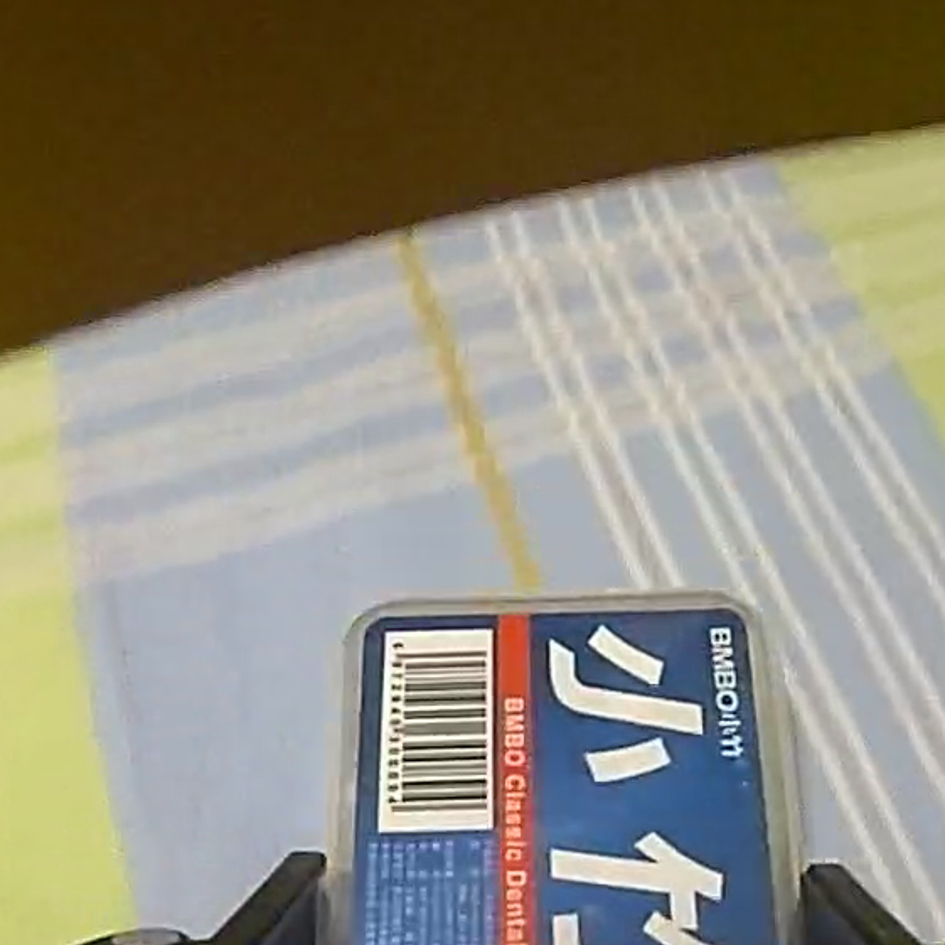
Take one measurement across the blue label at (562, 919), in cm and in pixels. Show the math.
Actual size: about 4.7 cm
Edges: (351, 926), (779, 913)
Apparent size = sqrt((779 - 351)^2 + (926 - 913)^2) = 428 px
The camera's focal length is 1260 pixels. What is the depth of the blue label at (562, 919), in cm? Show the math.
Distance from the camera = focal length * actual size / apparent size = 1260 * 4.7 / 428 = 13.8 cm
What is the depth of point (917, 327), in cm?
22.1
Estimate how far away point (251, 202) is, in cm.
20.7
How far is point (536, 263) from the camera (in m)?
0.225
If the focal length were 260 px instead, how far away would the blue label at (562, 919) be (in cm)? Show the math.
Distance from the camera = focal length * actual size / apparent size = 260 * 4.7 / 428 = 2.9 cm
